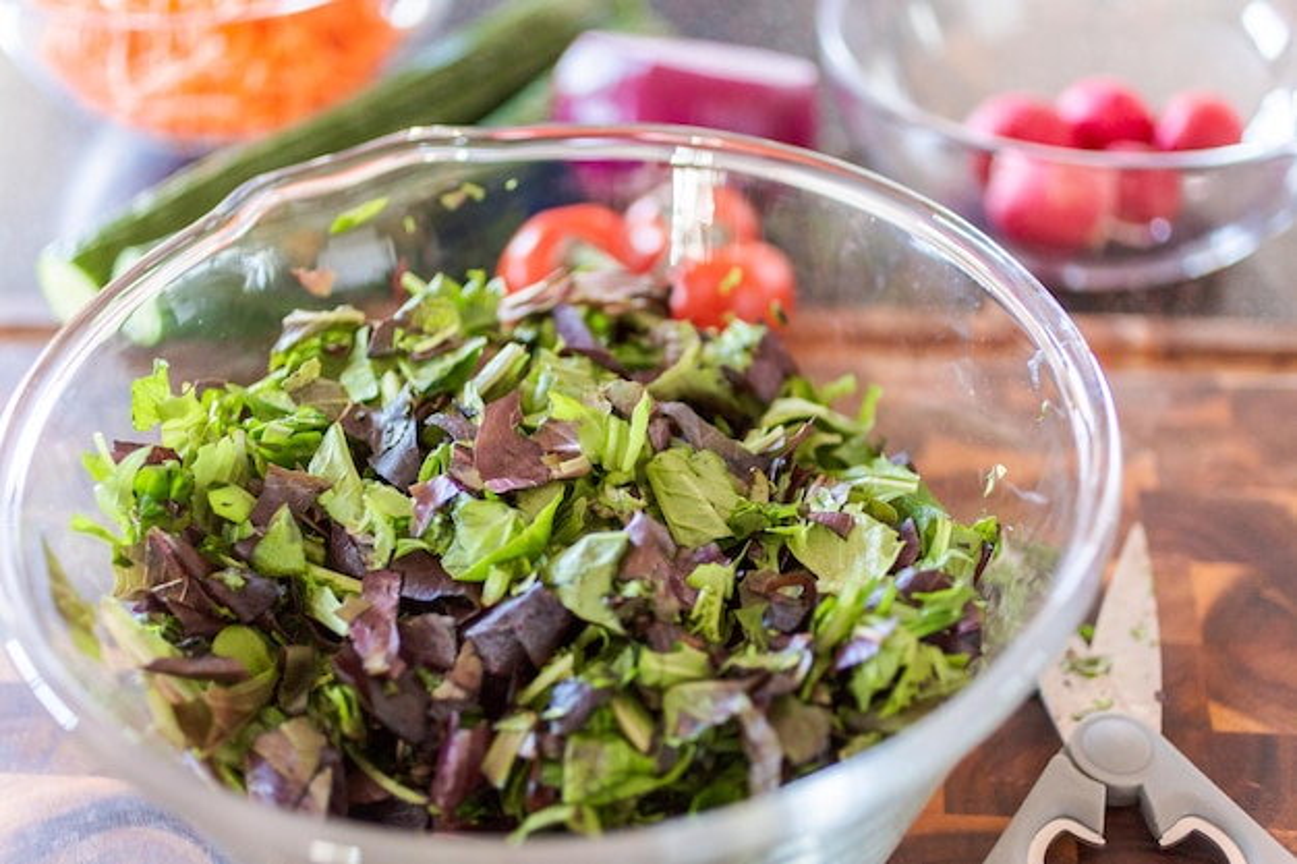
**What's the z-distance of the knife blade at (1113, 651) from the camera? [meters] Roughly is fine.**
0.52 m from the camera.

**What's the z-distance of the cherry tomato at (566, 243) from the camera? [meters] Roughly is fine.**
0.59 m from the camera.

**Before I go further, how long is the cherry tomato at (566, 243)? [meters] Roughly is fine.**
It's 0.03 m long.

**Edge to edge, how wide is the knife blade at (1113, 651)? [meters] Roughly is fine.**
I'd estimate 0.02 m.

